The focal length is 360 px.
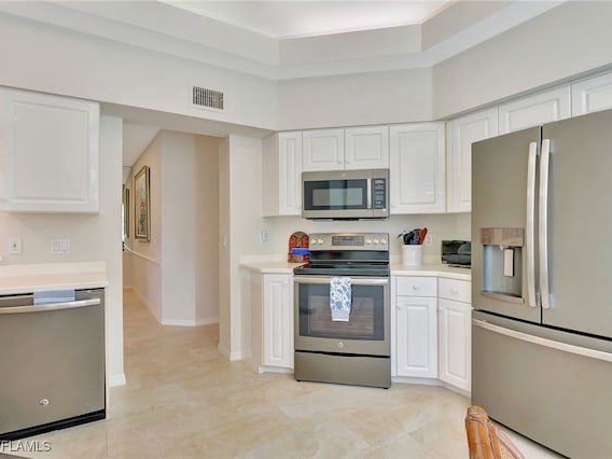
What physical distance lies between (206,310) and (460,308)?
11.2ft

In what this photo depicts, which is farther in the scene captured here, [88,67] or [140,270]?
[140,270]

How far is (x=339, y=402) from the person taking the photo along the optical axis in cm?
255

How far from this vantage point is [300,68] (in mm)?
3085

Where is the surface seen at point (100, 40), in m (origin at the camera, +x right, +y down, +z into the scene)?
(-1.43, -1.32, 2.58)

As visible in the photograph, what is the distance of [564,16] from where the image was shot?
2046 millimetres

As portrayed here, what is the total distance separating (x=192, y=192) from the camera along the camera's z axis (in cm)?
483

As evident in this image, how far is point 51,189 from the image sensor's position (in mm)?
2444

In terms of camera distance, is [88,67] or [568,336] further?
[88,67]

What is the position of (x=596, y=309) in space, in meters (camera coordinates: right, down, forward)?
(1.37, 0.38, 1.64)

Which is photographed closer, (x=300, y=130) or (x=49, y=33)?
(x=49, y=33)

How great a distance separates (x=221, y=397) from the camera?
8.79 ft

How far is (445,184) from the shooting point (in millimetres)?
2958

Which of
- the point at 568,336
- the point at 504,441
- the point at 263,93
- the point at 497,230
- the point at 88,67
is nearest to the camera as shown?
the point at 504,441

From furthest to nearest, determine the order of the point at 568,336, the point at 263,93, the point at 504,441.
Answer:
the point at 263,93 > the point at 568,336 > the point at 504,441

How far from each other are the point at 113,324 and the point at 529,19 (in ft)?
12.1

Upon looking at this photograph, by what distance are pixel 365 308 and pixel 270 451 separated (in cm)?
122

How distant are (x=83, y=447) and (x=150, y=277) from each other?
3668 millimetres

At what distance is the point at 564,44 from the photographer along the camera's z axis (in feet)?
6.74

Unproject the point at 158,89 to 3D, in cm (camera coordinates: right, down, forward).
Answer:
(-112, -107, 279)

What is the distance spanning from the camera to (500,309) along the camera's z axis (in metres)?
2.08

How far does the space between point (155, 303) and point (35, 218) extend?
9.09 ft

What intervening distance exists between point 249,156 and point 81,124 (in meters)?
1.43
